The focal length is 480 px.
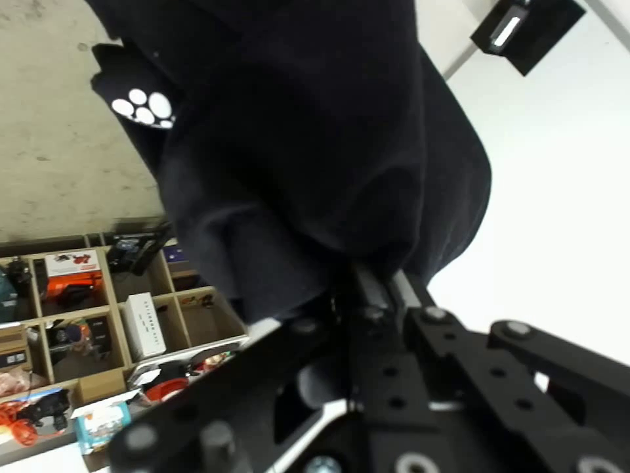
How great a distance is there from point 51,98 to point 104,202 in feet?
2.995

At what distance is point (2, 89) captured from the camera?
5.860 feet

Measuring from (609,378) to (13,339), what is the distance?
9.091 feet

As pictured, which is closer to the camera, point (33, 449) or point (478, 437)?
point (478, 437)

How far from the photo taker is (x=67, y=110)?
2.026 meters

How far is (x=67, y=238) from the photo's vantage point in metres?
2.848

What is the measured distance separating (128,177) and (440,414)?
109.62 inches

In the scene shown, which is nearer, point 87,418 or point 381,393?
point 381,393

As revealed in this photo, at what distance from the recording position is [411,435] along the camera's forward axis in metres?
0.078

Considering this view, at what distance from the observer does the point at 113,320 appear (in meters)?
2.628

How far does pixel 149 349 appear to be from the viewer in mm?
2626

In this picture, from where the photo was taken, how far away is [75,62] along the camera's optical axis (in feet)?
6.029

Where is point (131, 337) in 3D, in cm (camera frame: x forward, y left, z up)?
(264.7, 103.2, -57.1)

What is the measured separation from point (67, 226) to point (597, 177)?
2.661m

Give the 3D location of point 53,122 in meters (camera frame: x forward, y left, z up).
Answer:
(2.049, 1.148, 0.500)

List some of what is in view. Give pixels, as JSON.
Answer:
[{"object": "cloth", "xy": [296, 145]}]

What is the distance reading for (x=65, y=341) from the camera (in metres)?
2.482

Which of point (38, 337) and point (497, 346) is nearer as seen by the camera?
point (497, 346)
